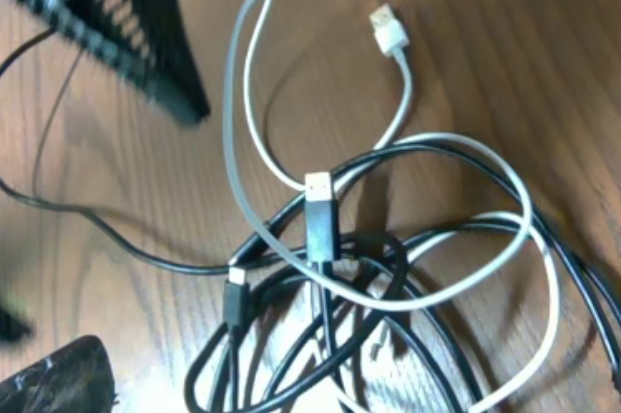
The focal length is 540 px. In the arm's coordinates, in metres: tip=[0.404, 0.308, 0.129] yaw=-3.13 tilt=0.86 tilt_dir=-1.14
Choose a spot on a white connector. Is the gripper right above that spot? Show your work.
White connector: at (391, 34)
Where the gripper would land: (496, 383)
Offset right in the picture ~ -0.036 m
Offset up in the picture ~ 0.163 m
Picture right, in the arm's axes = (cos(yaw), sin(yaw)) = (cos(-3.13), sin(-3.13)) = (-1.000, -0.012)
Picture up, in the arm's axes = (-sin(yaw), cos(yaw)) = (0.012, -1.000)
Move = offset right * picture right + offset up * picture up = -0.036 * (-1.000, -0.012) + 0.163 * (0.012, -1.000) = (0.038, -0.163) m
New position = tip + move = (0.404, 0.308) + (0.038, -0.163) = (0.442, 0.145) m
Length of the move = sqrt(0.038**2 + (-0.163)**2) = 0.167 m
Lined up (within 0.02 m)? 0.167 >= 0.02, so no
